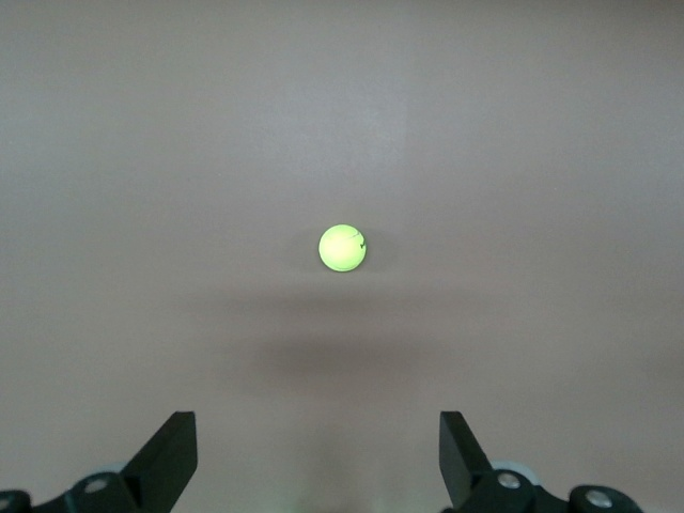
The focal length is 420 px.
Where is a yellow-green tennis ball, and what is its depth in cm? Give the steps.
Pixel: (342, 248)
Edge pixels: (317, 248), (367, 248)
Size in the image = 367 - 317 = 50 px
Physical size: about 6.6 cm
Distance = focal length * physical size / size in the image = 420 * 6.6 / 50 = 55.4 cm
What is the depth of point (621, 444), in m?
0.633
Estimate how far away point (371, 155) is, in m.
0.553
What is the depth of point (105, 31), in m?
0.523
